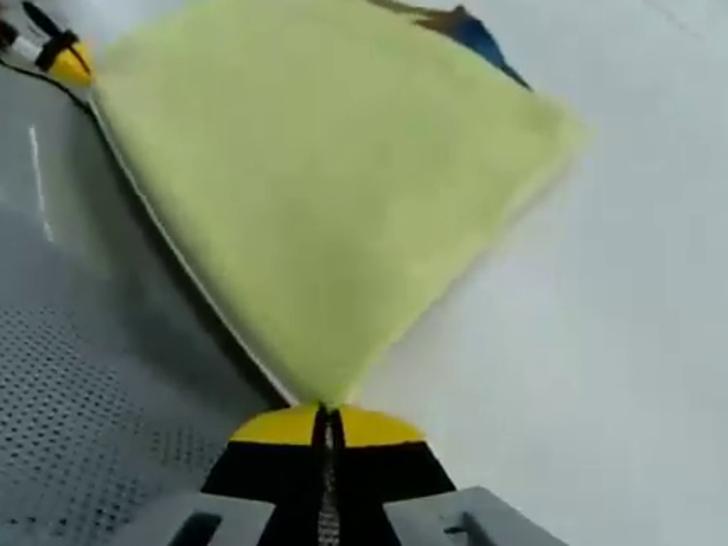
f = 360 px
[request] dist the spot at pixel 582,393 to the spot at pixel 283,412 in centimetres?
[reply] about 10.9 cm
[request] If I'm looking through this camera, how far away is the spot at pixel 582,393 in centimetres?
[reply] about 11.4 cm
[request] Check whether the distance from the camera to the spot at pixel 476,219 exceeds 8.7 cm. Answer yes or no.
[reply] yes
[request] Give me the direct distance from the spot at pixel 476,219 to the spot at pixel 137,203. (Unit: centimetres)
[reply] about 18.4 cm
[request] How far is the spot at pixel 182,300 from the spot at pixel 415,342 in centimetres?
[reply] about 10.6 cm
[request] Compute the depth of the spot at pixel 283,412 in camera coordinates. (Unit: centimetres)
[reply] about 10.3 cm
